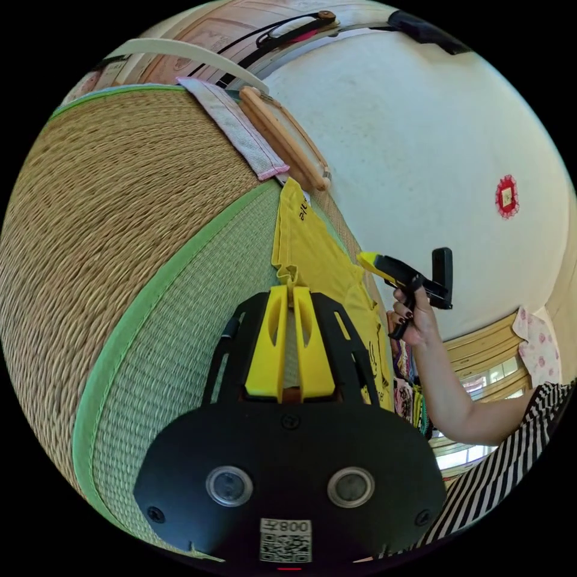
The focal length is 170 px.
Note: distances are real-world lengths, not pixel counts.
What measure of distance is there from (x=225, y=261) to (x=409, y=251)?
1432 millimetres

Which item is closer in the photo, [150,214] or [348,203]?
[150,214]

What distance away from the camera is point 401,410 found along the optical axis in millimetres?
977

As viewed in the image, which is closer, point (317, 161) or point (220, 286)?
point (220, 286)

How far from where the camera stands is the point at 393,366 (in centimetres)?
127.8

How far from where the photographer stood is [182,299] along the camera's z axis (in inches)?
7.67

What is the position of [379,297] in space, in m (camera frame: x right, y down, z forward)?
(0.842, 0.043, 1.455)

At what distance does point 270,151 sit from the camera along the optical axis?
51.5 cm

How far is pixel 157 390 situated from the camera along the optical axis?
0.132m

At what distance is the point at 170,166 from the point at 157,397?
0.374 meters

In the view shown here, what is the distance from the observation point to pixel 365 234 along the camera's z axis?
1158mm

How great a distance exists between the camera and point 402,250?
1.167 meters

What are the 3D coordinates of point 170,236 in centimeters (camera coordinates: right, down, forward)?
(-17.5, -8.3, 20.1)

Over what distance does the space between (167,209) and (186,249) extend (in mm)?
78

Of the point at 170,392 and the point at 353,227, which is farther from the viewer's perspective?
the point at 353,227

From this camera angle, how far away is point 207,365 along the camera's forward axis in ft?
0.631

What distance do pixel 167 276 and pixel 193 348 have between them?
0.098 metres

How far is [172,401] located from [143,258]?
7.01 inches

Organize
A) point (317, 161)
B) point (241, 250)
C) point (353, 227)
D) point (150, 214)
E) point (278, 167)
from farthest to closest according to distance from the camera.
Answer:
point (353, 227)
point (317, 161)
point (278, 167)
point (241, 250)
point (150, 214)

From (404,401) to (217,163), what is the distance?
71.09 inches

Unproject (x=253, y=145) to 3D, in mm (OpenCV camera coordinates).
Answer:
(-117, -478, 414)

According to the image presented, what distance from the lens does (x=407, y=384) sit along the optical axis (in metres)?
1.104

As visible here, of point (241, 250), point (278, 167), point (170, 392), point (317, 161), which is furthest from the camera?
point (317, 161)
